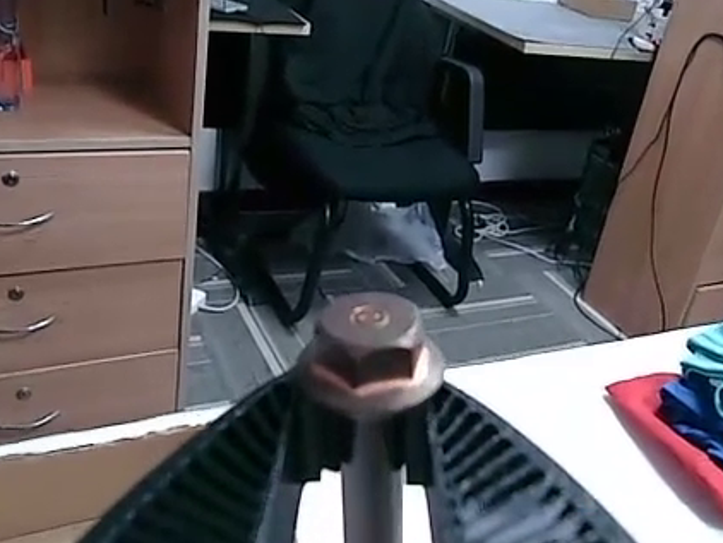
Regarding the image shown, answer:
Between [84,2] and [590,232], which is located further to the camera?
[590,232]

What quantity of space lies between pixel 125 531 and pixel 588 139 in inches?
116.23

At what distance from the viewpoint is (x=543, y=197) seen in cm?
289.6

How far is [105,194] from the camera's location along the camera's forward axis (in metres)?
1.164

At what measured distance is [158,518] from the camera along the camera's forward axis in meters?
0.094

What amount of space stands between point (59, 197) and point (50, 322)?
22.2 cm

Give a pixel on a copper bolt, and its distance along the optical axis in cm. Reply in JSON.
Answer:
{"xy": [372, 525], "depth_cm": 13.9}

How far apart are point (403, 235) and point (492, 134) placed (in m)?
0.526

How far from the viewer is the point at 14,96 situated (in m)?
1.179

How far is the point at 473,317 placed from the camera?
2064 mm

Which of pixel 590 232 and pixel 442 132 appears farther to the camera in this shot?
pixel 590 232

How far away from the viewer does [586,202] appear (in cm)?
243.8

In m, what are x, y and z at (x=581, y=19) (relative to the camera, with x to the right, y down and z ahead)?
(0.657, -0.752, 2.264)

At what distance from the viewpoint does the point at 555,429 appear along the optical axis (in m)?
0.534

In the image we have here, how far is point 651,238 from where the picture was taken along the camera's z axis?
2.017 meters

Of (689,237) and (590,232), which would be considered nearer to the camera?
(689,237)

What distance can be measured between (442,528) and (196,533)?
0.029m

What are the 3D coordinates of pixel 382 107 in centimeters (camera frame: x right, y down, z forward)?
(5.6, -43.3, 202.4)
